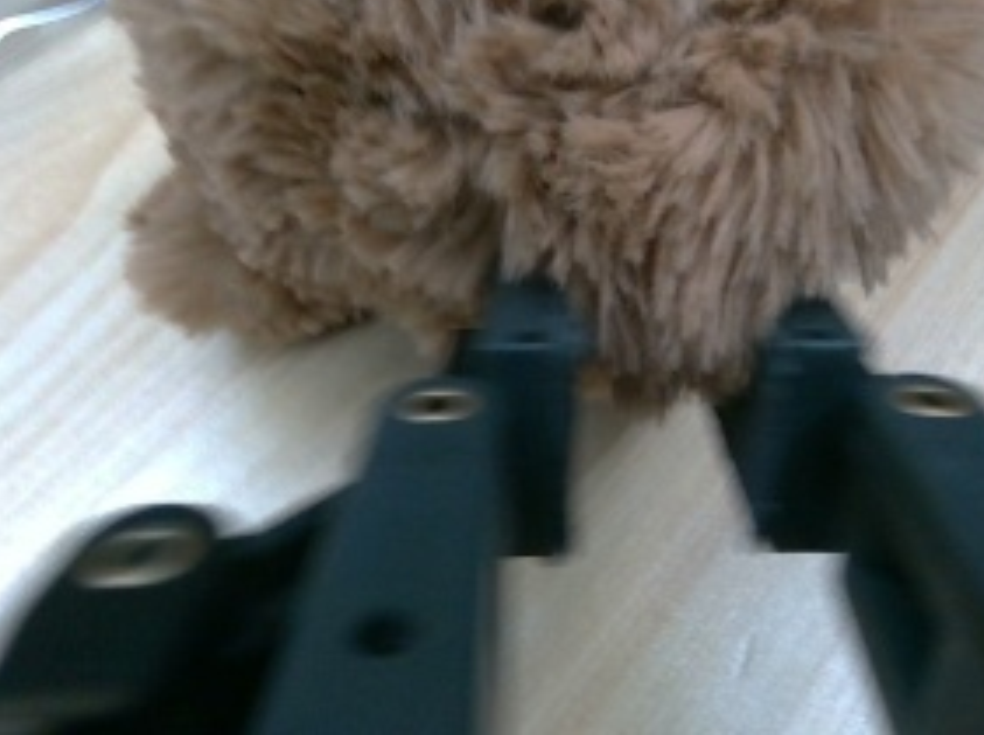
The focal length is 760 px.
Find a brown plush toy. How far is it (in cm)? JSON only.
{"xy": [649, 96], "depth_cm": 9.1}
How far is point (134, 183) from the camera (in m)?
0.178
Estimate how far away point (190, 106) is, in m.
0.100
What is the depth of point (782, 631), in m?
0.133
